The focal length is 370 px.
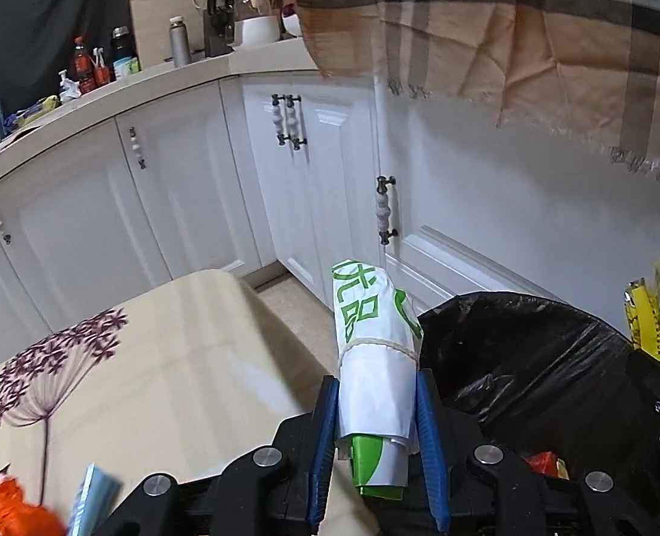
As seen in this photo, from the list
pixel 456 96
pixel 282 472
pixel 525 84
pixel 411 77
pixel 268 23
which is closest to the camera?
pixel 282 472

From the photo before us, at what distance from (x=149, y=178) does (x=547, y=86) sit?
945mm

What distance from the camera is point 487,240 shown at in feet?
1.418

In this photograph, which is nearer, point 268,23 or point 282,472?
point 282,472

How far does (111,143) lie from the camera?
0.792 meters

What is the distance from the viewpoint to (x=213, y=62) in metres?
0.827

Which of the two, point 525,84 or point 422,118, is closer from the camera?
point 525,84

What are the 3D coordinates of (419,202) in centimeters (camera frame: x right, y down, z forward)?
(12.7, -9.5, 51.5)

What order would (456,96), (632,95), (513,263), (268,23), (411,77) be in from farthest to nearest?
(268,23) > (513,263) > (411,77) > (456,96) > (632,95)

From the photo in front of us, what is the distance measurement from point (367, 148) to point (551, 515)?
1.854ft

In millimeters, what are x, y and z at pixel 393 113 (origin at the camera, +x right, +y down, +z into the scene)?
(84, -218, 481)

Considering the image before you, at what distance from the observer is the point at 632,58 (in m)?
0.157

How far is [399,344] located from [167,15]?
5.077 feet

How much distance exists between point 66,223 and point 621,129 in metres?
1.102

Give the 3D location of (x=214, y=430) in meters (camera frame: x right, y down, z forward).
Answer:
(-0.063, 0.084, 0.175)

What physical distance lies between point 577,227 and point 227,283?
33.4 cm

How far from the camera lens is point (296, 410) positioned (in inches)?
7.12

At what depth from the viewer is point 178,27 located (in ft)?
3.498

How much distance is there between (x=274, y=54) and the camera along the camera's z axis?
63.2 cm

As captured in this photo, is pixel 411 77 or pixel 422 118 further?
pixel 422 118

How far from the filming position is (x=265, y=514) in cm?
6.0

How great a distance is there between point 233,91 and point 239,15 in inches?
13.95

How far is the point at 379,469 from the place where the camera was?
0.299 ft
